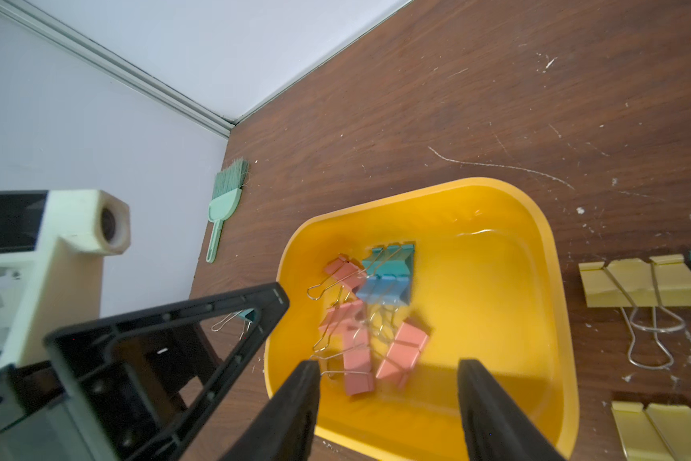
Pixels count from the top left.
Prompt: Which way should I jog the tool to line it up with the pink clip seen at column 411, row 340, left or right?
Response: right

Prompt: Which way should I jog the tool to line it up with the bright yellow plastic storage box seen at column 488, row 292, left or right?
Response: right

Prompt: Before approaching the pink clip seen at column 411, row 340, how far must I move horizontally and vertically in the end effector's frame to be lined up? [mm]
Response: 30 mm right, 99 mm down

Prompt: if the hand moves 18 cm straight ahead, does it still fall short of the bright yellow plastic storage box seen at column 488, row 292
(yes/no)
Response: no

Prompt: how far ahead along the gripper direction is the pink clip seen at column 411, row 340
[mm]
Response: 102 mm

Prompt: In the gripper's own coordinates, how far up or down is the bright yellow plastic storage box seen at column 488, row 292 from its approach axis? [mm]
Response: 56 mm down

